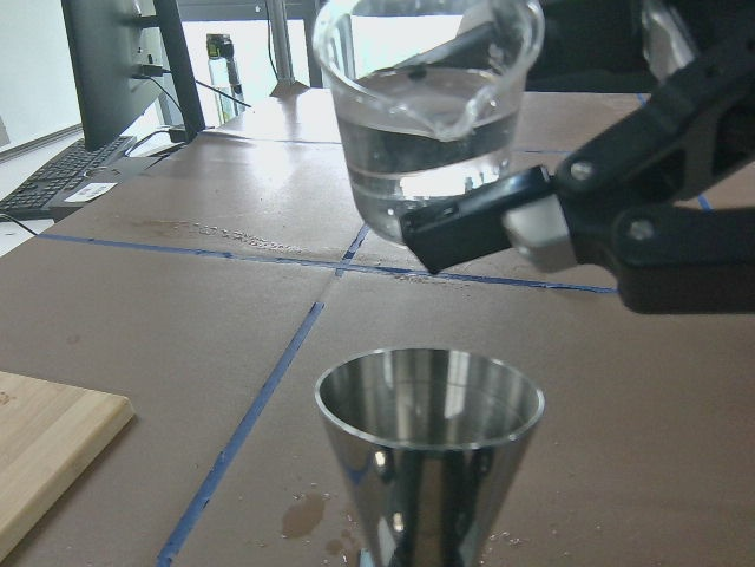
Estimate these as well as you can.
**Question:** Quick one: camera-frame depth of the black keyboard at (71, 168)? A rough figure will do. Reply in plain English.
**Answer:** It's about 113 cm away.

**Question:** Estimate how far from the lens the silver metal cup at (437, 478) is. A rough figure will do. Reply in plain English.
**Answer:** Depth: 16 cm.

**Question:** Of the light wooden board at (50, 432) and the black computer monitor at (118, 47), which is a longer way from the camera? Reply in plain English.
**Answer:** That's the black computer monitor.

